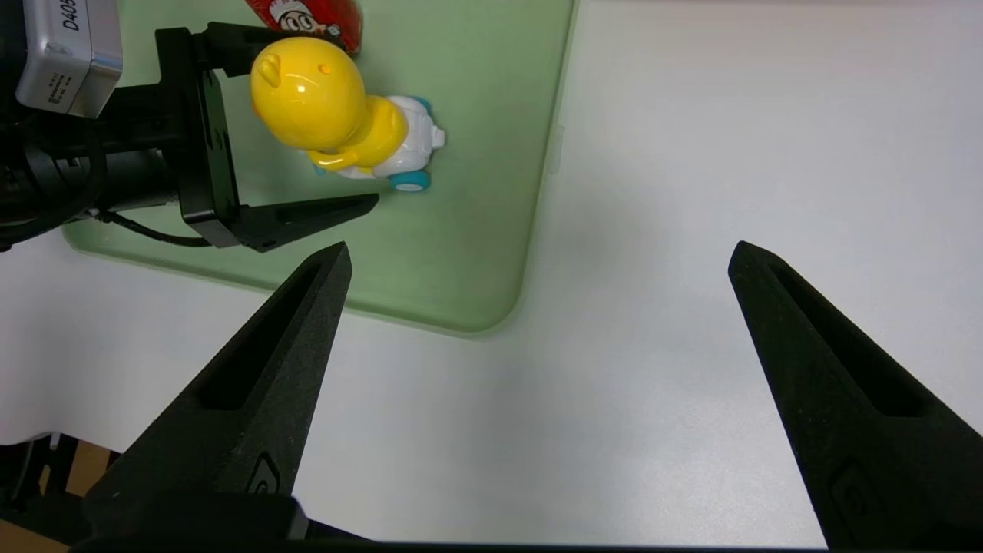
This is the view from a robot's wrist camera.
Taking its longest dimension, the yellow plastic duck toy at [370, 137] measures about 0.112 m.
